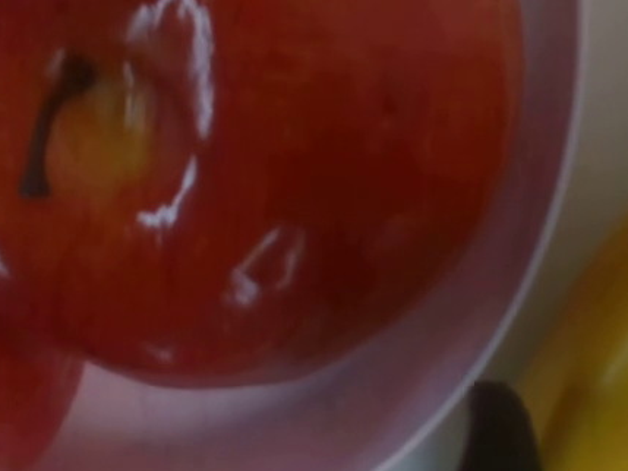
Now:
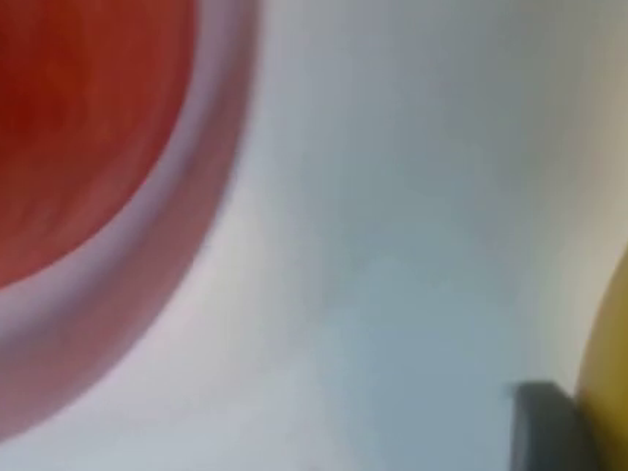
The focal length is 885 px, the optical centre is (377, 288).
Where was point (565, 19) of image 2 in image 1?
out of view
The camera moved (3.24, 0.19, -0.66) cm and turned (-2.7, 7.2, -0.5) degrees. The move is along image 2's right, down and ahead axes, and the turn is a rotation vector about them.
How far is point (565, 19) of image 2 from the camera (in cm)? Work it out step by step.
Match in image 1: out of view, so can't triangulate
Depth by eye ≈ 15.9 cm
